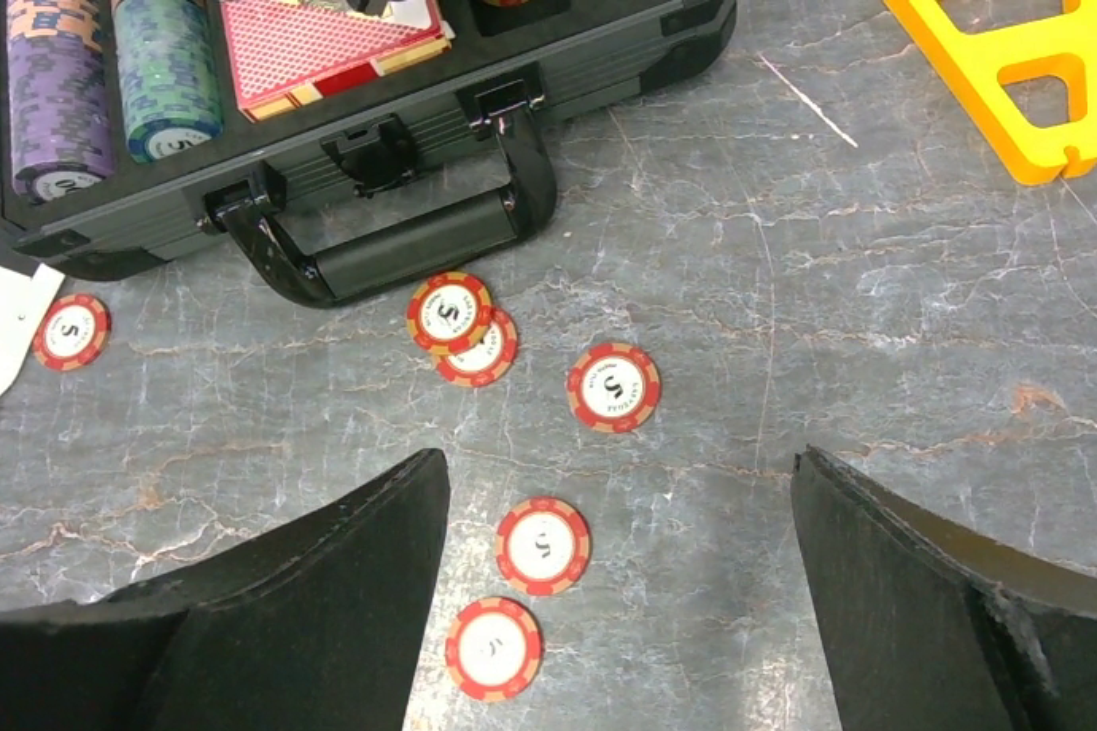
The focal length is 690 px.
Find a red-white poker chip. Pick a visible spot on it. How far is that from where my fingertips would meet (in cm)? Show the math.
Where the fingertips would meet: at (618, 461), depth: about 15.0 cm
Red-white poker chip: at (542, 549), depth: about 28.3 cm
Forward = object depth - fingertip depth = 28.3 - 15.0 = 13.3 cm
Right of the fingertips: about -3.3 cm
Down from the fingertips: about 5.1 cm
Straight-line distance = sqrt(forward^2 + right^2 + down^2) = sqrt(13.3^2 + (-3.3)^2 + 5.1^2) = 14.6 cm
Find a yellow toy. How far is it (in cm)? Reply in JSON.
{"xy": [1053, 46], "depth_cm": 29.6}
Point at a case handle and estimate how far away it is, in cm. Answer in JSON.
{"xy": [439, 239], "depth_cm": 30.4}
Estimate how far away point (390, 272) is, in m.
0.308
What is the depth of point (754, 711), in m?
0.260
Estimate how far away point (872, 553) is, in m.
0.101
